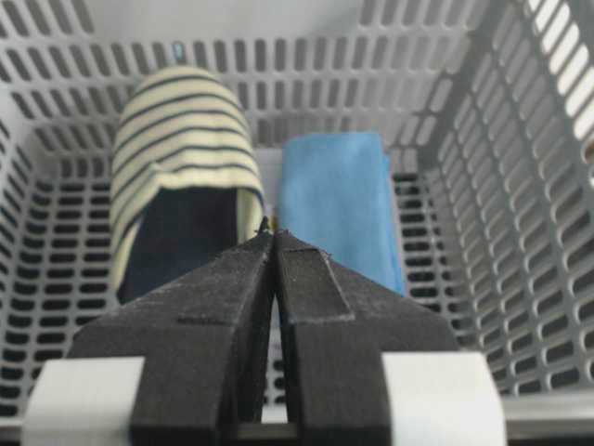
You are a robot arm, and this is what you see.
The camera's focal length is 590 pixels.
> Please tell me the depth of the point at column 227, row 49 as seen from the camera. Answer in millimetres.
453 mm
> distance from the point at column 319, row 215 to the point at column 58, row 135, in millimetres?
259 mm
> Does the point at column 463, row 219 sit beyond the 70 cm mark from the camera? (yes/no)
No
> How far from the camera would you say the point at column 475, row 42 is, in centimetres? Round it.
44 cm
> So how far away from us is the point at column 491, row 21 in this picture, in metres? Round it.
0.42 m
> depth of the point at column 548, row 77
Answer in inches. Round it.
14 in
